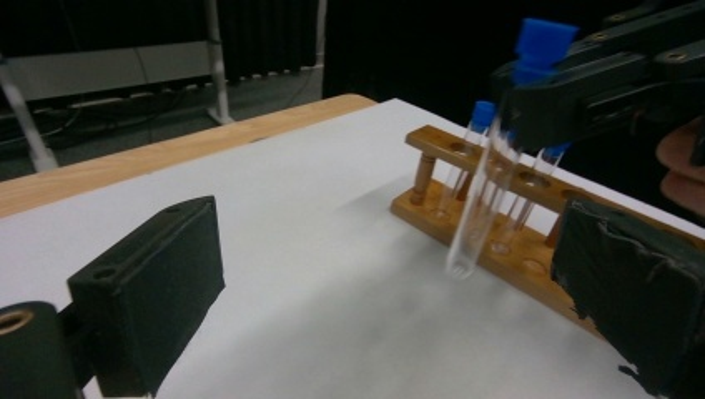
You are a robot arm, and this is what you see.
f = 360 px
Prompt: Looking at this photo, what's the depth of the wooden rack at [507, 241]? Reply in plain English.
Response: The wooden rack at [507, 241] lies at roughly 32 centimeters from the camera.

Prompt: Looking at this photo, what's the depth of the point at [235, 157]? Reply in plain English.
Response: The point at [235, 157] lies at roughly 41 centimeters from the camera.

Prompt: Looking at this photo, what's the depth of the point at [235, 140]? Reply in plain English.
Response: The point at [235, 140] lies at roughly 48 centimeters from the camera.

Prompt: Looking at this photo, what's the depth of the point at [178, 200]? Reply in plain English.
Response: The point at [178, 200] lies at roughly 34 centimeters from the camera.

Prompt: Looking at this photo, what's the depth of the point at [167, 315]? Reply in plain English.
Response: The point at [167, 315] lies at roughly 7 centimeters from the camera.

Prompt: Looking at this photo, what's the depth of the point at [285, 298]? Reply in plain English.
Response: The point at [285, 298] lies at roughly 26 centimeters from the camera.

